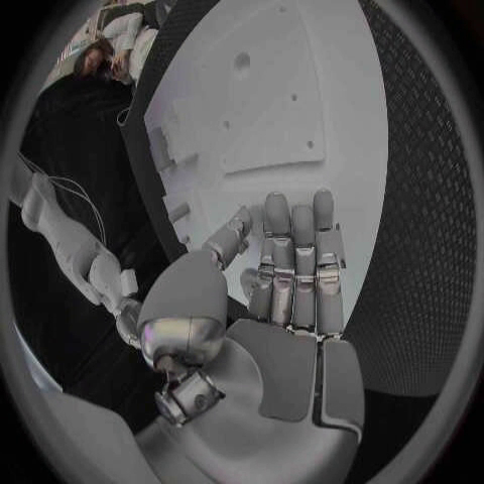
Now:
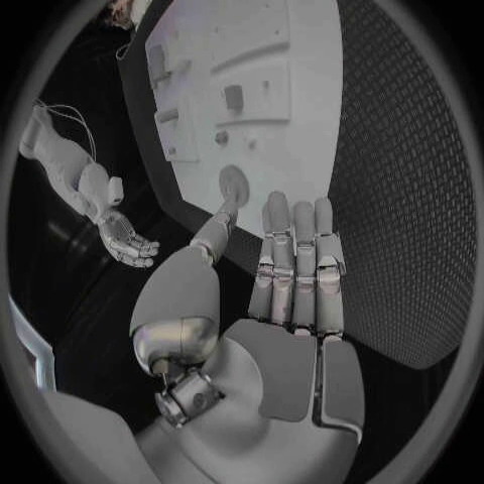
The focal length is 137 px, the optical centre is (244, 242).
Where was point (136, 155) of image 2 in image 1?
[146, 213]
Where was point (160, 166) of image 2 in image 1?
[173, 239]
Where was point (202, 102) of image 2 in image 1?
[216, 203]
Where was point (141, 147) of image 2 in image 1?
[151, 214]
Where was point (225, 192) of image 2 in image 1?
[249, 295]
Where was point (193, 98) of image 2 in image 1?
[204, 195]
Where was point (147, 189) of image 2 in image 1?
[158, 244]
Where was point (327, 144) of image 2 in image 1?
[358, 268]
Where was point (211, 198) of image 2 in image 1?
[231, 286]
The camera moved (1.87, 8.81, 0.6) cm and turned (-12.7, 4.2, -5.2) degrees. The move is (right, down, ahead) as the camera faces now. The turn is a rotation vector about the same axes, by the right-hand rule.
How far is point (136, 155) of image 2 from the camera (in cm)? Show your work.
Same point in image 1: (146, 213)
Lens distortion: too large to triangulate
Depth by eye ≈ 78.7 cm
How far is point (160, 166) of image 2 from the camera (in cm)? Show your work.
Same point in image 1: (173, 239)
Lens distortion: too large to triangulate
Depth by eye ≈ 40.7 cm
